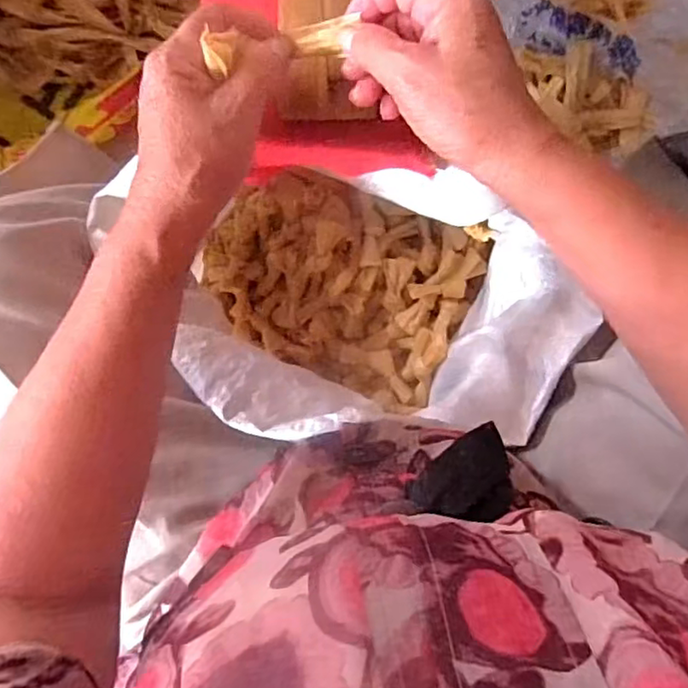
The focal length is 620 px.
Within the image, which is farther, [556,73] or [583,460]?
[556,73]

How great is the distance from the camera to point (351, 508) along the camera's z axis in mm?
349

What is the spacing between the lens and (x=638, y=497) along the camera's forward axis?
0.371m

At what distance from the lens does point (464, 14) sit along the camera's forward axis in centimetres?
27.2

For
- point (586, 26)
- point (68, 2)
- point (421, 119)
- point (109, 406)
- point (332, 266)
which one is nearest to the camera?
point (421, 119)

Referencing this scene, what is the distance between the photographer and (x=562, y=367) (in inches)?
16.80

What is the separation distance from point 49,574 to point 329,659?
153 mm

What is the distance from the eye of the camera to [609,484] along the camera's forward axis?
0.378m

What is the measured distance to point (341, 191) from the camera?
56.3 centimetres

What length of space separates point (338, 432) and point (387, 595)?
205 millimetres

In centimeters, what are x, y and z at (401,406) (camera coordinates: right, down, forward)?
(5.4, 5.7, 58.9)

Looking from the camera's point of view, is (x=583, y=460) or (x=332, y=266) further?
(x=332, y=266)

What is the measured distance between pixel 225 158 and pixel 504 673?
24.9cm

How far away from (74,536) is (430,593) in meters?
0.175

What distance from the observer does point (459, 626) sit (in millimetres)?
228

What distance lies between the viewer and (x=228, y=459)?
0.463m

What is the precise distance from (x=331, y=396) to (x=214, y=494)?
0.121 metres

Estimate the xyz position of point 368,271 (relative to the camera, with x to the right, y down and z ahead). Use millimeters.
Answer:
(22, -67, 563)

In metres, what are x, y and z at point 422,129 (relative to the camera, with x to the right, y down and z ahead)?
(0.038, -0.103, 0.288)

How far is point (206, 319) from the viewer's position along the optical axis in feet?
1.766

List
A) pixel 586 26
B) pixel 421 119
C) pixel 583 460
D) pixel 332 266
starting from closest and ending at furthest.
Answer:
pixel 421 119 < pixel 583 460 < pixel 332 266 < pixel 586 26

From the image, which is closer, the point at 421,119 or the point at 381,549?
the point at 381,549

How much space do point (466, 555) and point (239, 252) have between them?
1.438 ft
